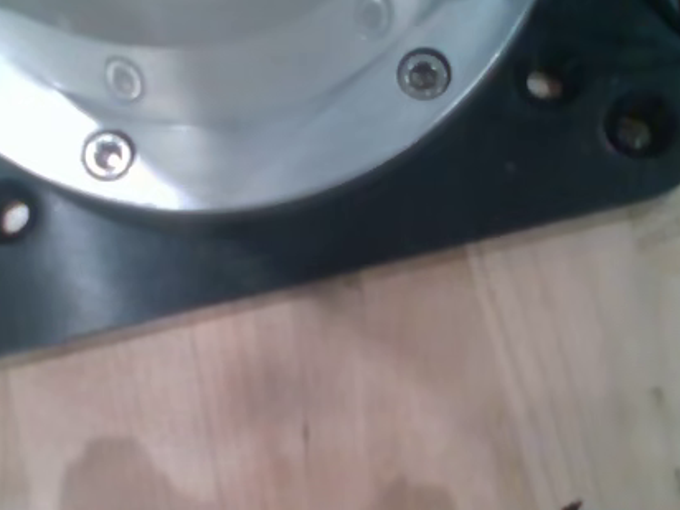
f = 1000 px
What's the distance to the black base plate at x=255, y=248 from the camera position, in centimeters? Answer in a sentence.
In camera coordinates, the black base plate at x=255, y=248 has a depth of 17.3 cm.

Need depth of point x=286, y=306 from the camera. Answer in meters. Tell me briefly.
Looking through the camera, point x=286, y=306 is about 0.176 m away.

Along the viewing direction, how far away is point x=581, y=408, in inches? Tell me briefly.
Point x=581, y=408 has a depth from the camera of 6.7 in.

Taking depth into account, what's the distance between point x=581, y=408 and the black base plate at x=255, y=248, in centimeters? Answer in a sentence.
A straight line from point x=581, y=408 to the black base plate at x=255, y=248 would be 6.1 cm long.

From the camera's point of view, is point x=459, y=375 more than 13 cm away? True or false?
True

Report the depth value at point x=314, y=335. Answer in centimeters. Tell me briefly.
Point x=314, y=335 has a depth from the camera of 17.5 cm.

